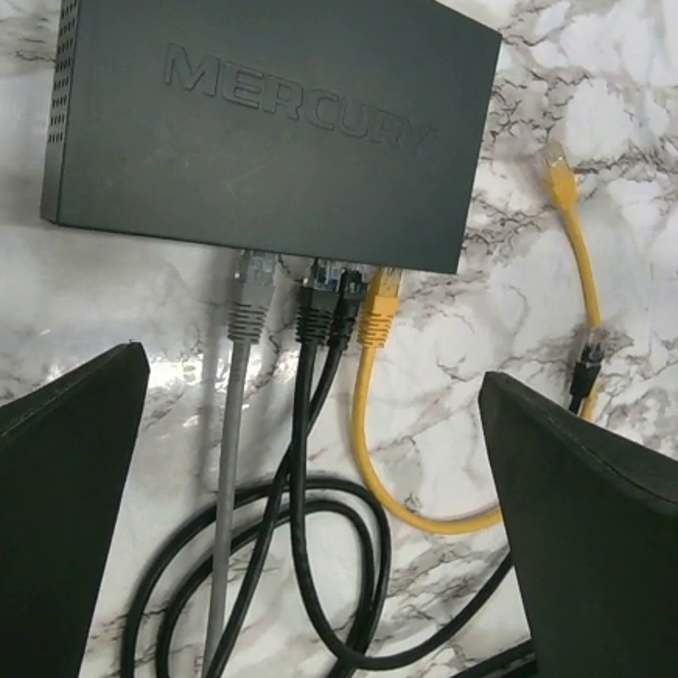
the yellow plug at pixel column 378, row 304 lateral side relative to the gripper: right
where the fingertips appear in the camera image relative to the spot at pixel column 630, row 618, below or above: above
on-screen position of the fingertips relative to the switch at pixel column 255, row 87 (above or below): below
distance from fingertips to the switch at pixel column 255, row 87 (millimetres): 98
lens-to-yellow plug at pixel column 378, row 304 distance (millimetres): 246
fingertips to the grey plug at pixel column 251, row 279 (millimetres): 72
